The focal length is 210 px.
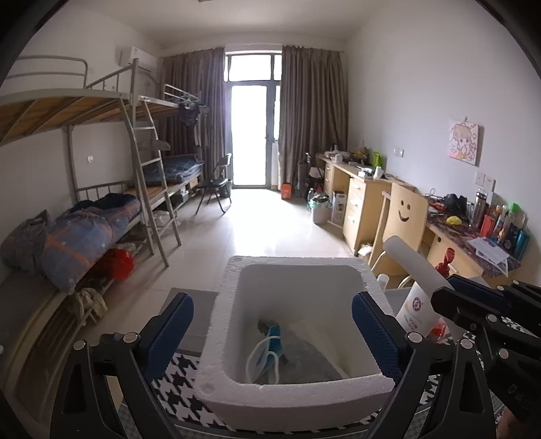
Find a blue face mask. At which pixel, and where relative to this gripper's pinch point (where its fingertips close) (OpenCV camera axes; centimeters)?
[269,347], offset (-0.3, 8.4, 6.7)

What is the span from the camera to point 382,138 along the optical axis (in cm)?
205.5

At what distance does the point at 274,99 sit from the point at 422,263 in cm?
374.5

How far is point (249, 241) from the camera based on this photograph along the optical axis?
2.073 meters

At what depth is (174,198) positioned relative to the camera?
8.610 ft

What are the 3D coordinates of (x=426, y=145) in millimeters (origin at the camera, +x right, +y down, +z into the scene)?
(1334, -778, 1305)

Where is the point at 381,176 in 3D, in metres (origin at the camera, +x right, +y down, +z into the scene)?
(0.984, -0.530, 1.637)

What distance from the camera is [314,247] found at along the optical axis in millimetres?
2028

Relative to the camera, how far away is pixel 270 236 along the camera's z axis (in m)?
2.169

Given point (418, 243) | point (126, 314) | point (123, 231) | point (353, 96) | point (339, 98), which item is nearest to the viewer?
point (418, 243)

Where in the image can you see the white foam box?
(294, 383)

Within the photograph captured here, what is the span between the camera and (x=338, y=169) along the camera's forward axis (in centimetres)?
229.4

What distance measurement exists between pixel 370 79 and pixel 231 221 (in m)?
2.722

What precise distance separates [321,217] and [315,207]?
15.7 cm

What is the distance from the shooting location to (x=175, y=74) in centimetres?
253.6

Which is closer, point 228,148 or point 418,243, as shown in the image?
point 418,243

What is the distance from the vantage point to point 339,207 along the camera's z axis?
7.783 ft

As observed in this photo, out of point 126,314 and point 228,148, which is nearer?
point 126,314

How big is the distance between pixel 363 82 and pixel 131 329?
12.417ft
